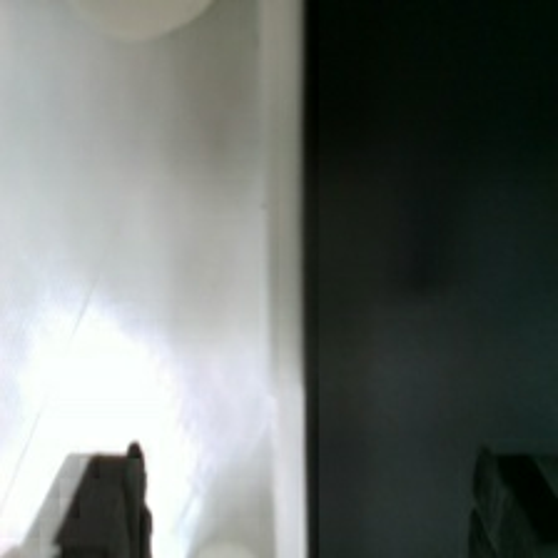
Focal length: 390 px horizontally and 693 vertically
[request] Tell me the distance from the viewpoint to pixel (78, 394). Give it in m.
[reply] That's 0.110 metres.
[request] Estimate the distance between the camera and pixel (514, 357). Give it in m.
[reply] 0.112 metres, roughly.
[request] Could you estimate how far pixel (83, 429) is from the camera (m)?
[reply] Around 0.113 metres.
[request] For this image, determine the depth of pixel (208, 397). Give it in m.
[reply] Depth: 0.112 metres.
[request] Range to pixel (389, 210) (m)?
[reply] About 0.102 metres from the camera.
